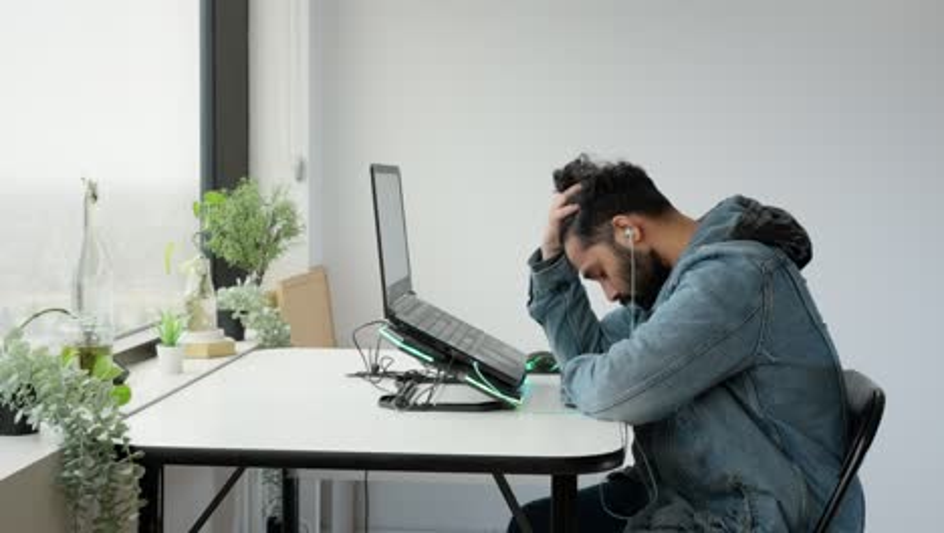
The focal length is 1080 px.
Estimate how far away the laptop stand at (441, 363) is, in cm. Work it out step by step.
Opposite edges: (380, 333), (524, 398)
True size ≈ 28.5 cm
Apparent size = √((524 - 380)² + (398 - 333)²) = 158 px
Distance = focal length · true size / apparent size = 1080 · 28.5 / 158 = 194.8 cm
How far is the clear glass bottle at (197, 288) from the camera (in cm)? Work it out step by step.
Opposite edges: (197, 255), (207, 330)
True size ≈ 18.3 cm
Apparent size = √((207 - 197)² + (330 - 255)²) = 76 px
Distance = focal length · true size / apparent size = 1080 · 18.3 / 76 = 260.1 cm
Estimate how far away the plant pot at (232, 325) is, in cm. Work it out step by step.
Opposite edges: (217, 310), (244, 338)
True size ≈ 11.1 cm
Apparent size = √((244 - 217)² + (338 - 310)²) = 39 px
Distance = focal length · true size / apparent size = 1080 · 11.1 / 39 = 307.4 cm
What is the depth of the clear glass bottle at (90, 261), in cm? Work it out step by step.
Opposite edges: (88, 178), (92, 368)
True size ≈ 38.2 cm
Apparent size = √((92 - 88)² + (368 - 178)²) = 190 px
Distance = focal length · true size / apparent size = 1080 · 38.2 / 190 = 217.1 cm
